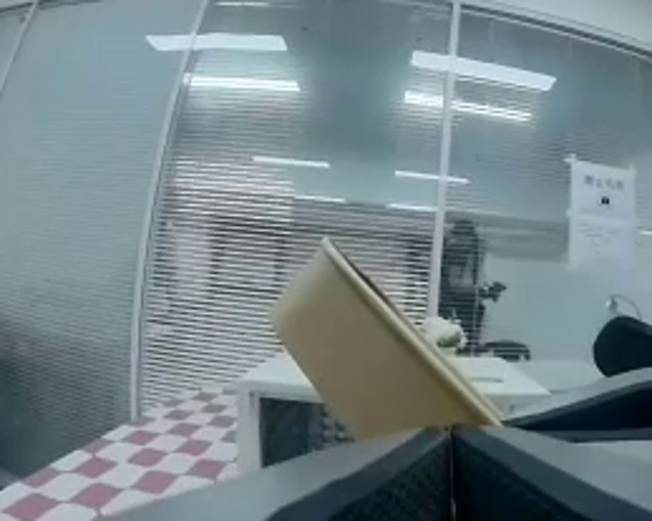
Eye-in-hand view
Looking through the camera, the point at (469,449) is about 3.7 in away.
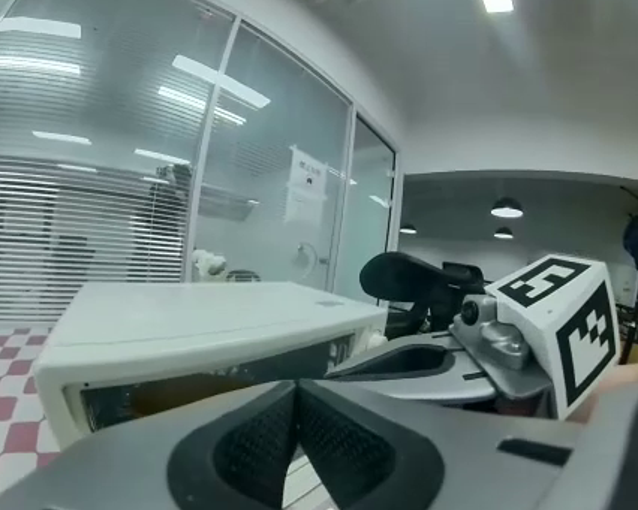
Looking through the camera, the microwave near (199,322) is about 7.7 in away.
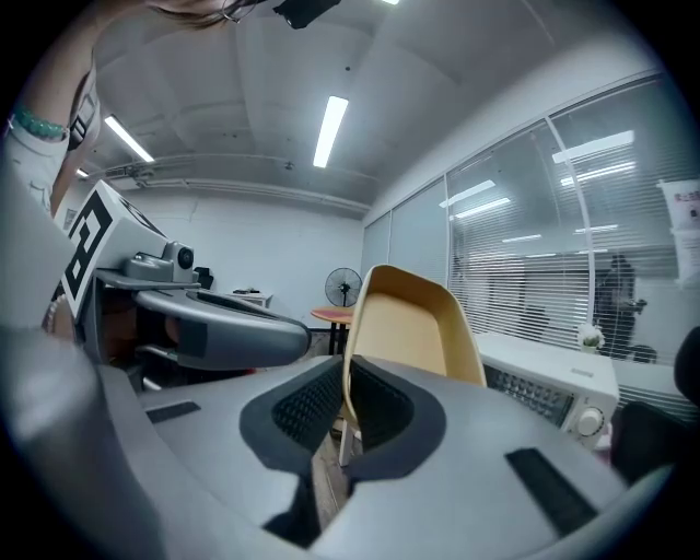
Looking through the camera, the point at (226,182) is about 92.4 in away.
